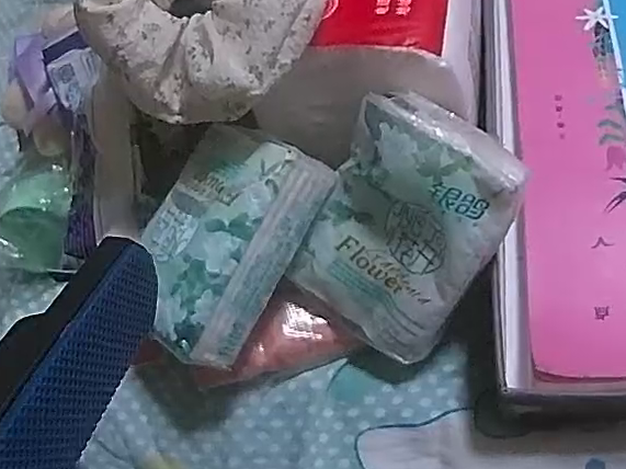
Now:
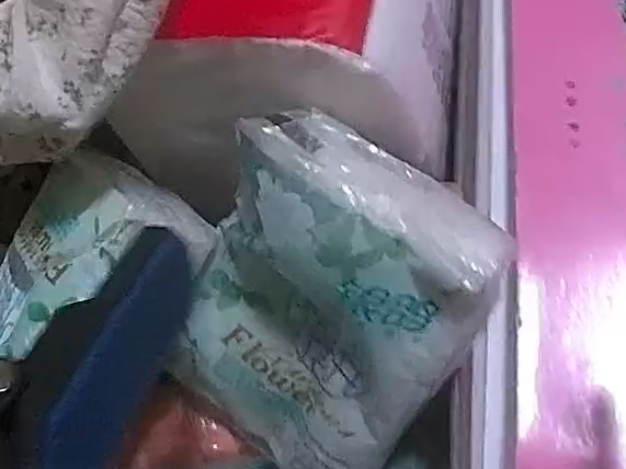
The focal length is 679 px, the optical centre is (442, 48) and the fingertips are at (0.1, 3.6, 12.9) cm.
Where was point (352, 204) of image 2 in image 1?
[441, 138]
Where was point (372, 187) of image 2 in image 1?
[450, 129]
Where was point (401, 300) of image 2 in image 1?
[467, 197]
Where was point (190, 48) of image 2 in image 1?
[328, 52]
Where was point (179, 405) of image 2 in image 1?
[291, 307]
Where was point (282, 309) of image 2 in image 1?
[382, 220]
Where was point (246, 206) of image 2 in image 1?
[364, 151]
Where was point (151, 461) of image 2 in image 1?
[267, 352]
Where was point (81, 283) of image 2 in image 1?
[251, 203]
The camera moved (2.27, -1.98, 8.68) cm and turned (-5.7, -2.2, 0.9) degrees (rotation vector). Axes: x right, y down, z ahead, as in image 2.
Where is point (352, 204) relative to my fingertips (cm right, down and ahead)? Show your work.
Same point in image 1: (441, 138)
Lens distortion: small
With the camera's turn undone = (441, 138) rotated by (5.7, 2.2, -0.9) degrees = (468, 70)
Disparity in y = 70 − 204 = -134 px
Pixels from centre = 70 − 48 = 22 px
Depth = (focal length × move down − pixels from centre × move ahead) ÷ disparity = (679 × (-1.98) − 22 × 8.68) ÷ (-134) = (-1344.42 − 190.96) ÷ (-134) = -1535.38 ÷ (-134) = 11.5 cm
Right of the camera = (x − centre x) × depth ÷ focal length = (352 − 442) × 11.5 ÷ 679 = -1.5 cm
Down from the camera = (y − centre y) × depth ÷ focal length = (204 − 48) × 11.5 ÷ 679 = 2.6 cm
From the fingertips = (right, down, depth) − fingertips = (-1.5, 2.6, 11.5) − (0.1, 3.6, 12.9) = (-1.6, -1.0, -1.4) cm
Would the fingertips close on that exact spot? maybe
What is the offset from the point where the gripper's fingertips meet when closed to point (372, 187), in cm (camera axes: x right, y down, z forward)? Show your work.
Same point in image 1: (450, 129)
Lens distortion: small
With the camera's turn undone = (450, 129) rotated by (5.7, 2.2, -0.9) degrees = (477, 61)
Disparity in y = 61 − 187 = -126 px
Pixels from centre = 61 − 48 = 13 px
Depth = (focal length × move down − pixels from centre × move ahead) ÷ disparity = (679 × (-1.98) − 13 × 8.68) ÷ (-126) = (-1344.42 − 112.84) ÷ (-126) = -1457.26 ÷ (-126) = 11.6 cm
Right of the camera = (x − centre x) × depth ÷ focal length = (372 − 442) × 11.6 ÷ 679 = -1.2 cm
Down from the camera = (y − centre y) × depth ÷ focal length = (187 − 48) × 11.6 ÷ 679 = 2.4 cm
From the fingertips = (right, down, depth) − fingertips = (-1.2, 2.4, 11.6) − (0.1, 3.6, 12.9) = (-1.3, -1.2, -1.3) cm
Would the fingertips close on that exact spot? maybe
